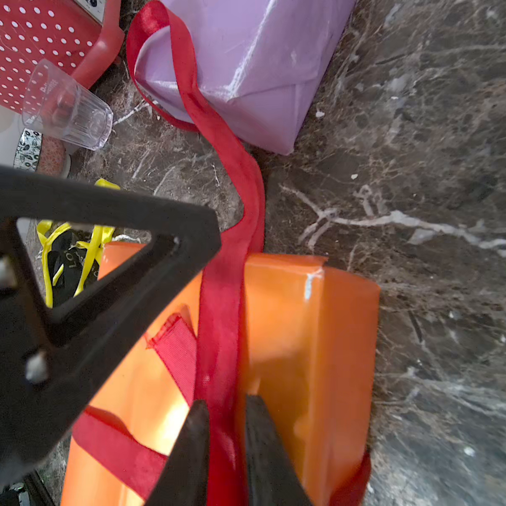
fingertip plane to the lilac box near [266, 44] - 0.137 metres.
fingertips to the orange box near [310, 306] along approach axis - 0.012 metres.
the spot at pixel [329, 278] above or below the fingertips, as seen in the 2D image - Above.
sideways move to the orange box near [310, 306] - 0.027 metres right.
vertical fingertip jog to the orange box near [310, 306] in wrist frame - 0.032 metres up.
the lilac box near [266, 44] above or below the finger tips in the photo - Above.
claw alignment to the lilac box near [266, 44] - 0.022 metres right; 0.115 metres up.
